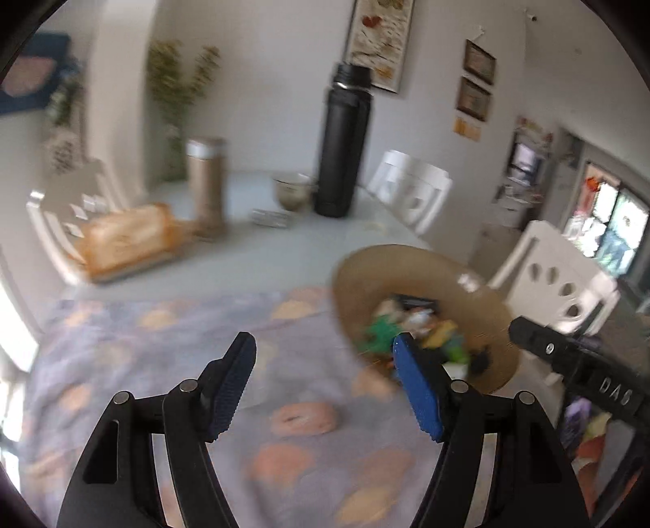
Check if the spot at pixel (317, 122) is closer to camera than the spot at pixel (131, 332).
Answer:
No
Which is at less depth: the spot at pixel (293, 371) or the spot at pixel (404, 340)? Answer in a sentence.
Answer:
Between the spot at pixel (404, 340) and the spot at pixel (293, 371), the nearer to the camera turns out to be the spot at pixel (404, 340).
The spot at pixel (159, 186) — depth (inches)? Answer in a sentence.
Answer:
In camera coordinates, the spot at pixel (159, 186) has a depth of 27.6 in.
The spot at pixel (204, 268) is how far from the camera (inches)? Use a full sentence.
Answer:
The distance between the camera and the spot at pixel (204, 268) comes out to 15.0 in.
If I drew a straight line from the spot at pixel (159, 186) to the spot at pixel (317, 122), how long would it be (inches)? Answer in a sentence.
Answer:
The spot at pixel (159, 186) and the spot at pixel (317, 122) sit about 25.2 in from each other.
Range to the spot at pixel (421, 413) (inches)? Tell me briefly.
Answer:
The depth of the spot at pixel (421, 413) is 2.9 in.
